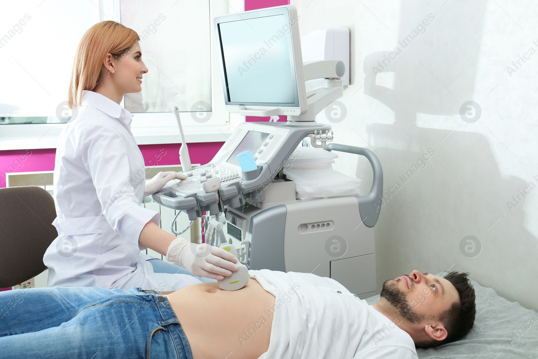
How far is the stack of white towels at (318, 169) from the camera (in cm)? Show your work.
Opposite edges: (287, 178), (357, 178)
True span ≈ 28.8 cm
Span in the image = 357 - 287 = 70 px
Focal length ≈ 390 px
Depth = focal length · true span / span in the image = 390 · 28.8 / 70 = 160.5 cm
